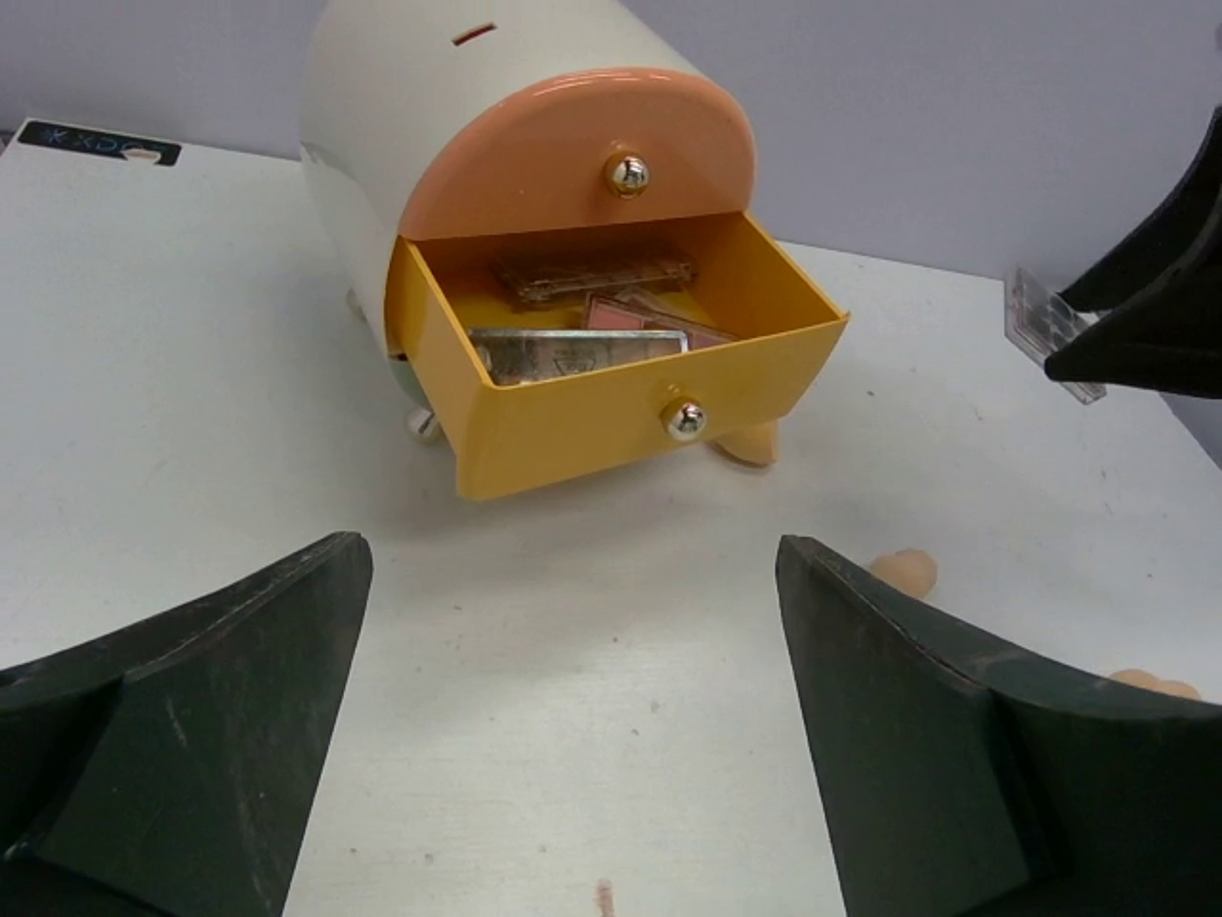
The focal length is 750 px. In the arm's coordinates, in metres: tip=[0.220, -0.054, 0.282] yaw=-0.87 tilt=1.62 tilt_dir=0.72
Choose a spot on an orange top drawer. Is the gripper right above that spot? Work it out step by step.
Orange top drawer: at (573, 163)
Spot straight below the gripper: (420, 880)
Gap right in the picture: about 0.006 m
Gap up in the picture: about 0.261 m
Picture right, in the arm's axes = (cos(yaw), sin(yaw)) = (cos(-0.87), sin(-0.87)) = (0.645, -0.764)
Picture up, in the arm's axes = (-sin(yaw), cos(yaw)) = (0.764, 0.645)
Move = gap right * picture right + gap up * picture up = 0.006 * (0.645, -0.764) + 0.261 * (0.764, 0.645) = (0.203, 0.164) m
Goal = tip + move = (0.220, -0.054) + (0.203, 0.164) = (0.423, 0.110) m
Distance to move = sqrt(0.203^2 + 0.164^2) = 0.261 m
Lined up (within 0.02 m)? 0.261 >= 0.02, so no
